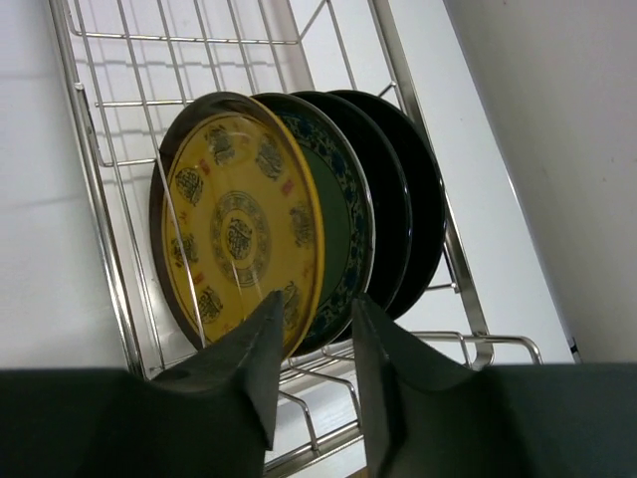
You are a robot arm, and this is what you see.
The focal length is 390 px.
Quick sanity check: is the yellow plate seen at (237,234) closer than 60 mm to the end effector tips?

No.

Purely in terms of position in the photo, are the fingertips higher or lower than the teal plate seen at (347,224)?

Lower.

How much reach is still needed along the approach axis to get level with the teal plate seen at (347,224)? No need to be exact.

2 in.

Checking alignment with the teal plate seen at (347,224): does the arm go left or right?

Right.

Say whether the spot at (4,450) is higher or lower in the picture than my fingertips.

Lower.

